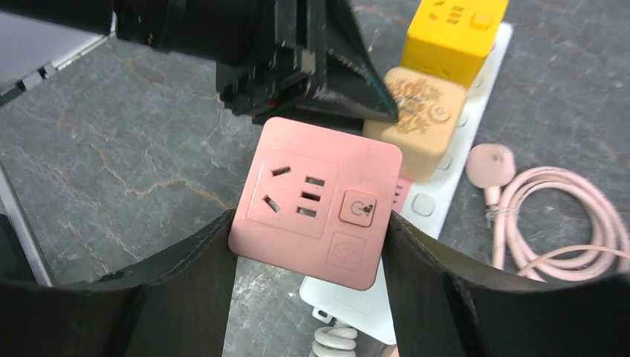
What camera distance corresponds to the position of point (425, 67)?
9.91 inches

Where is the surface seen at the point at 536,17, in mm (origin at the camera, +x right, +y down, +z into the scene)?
(233, -169, 331)

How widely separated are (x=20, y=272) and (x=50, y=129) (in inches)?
5.97

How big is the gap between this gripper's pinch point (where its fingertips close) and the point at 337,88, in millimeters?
69

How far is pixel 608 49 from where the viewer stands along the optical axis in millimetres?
310

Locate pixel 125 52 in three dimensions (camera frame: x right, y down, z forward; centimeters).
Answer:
(-21.9, -14.8, 37.2)

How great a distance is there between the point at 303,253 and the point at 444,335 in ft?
0.195

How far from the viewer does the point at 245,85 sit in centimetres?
16.8

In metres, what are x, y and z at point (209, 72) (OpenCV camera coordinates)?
(-0.113, -0.117, 0.350)

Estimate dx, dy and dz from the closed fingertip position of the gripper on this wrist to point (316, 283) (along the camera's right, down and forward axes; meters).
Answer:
(0.004, 0.060, 0.086)

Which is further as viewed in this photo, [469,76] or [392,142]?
[469,76]

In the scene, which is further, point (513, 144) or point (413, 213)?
point (513, 144)

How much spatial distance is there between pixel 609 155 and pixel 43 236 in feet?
1.709

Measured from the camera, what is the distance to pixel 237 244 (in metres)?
0.124

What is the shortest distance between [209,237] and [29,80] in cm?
45.5

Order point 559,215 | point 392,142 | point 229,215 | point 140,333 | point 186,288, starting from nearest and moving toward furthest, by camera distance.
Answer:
point 140,333 → point 186,288 → point 229,215 → point 392,142 → point 559,215

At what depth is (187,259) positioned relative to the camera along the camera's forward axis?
88 millimetres

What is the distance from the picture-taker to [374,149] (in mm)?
128

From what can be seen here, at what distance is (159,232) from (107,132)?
131 mm

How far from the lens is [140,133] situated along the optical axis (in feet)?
1.090

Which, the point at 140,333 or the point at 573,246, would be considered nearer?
the point at 140,333

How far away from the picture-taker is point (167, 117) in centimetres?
33.6

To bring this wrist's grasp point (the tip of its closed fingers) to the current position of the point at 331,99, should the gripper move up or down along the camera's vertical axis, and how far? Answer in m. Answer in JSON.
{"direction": "up", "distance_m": 0.058}

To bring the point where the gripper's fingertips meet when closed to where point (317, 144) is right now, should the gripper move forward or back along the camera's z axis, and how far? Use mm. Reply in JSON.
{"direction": "back", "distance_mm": 20}

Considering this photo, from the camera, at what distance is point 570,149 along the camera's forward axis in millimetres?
281

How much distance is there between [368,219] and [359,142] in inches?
1.21

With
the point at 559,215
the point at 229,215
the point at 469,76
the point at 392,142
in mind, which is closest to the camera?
the point at 229,215
